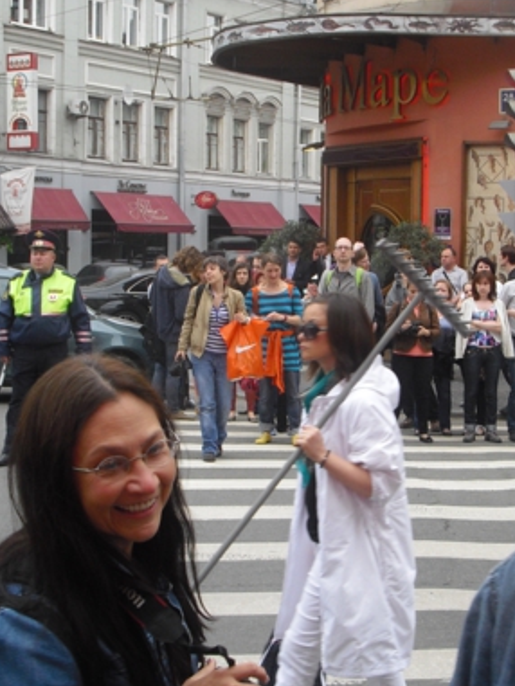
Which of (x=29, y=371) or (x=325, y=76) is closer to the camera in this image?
(x=29, y=371)

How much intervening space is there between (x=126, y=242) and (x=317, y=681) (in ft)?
130

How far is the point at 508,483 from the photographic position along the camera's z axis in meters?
11.0

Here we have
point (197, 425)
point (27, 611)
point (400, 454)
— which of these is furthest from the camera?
point (197, 425)

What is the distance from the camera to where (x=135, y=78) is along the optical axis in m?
44.3

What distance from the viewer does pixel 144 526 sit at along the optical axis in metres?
2.34

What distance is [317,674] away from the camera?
4.99 meters

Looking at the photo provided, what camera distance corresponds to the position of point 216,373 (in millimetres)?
12058

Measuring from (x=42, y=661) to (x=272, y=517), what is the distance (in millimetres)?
7709

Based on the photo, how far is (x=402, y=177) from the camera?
69.3 feet

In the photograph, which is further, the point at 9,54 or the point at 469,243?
the point at 9,54

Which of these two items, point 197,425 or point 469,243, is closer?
point 197,425

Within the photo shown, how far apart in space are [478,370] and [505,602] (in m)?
11.4

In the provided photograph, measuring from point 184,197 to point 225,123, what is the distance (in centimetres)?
378

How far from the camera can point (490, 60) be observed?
1957cm

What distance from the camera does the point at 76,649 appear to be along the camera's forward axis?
2149 millimetres

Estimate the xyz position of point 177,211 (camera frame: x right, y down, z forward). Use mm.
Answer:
(-2764, -4550, 44789)

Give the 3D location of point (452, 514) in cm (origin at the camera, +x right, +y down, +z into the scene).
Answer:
(150, 131, 977)

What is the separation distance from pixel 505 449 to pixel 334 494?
8422 millimetres

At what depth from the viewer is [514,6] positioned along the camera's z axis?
1895 centimetres

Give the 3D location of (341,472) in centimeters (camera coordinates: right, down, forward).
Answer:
(31, 48, 472)

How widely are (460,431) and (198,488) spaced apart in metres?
4.71

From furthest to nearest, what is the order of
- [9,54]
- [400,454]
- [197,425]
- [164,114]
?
[164,114], [9,54], [197,425], [400,454]
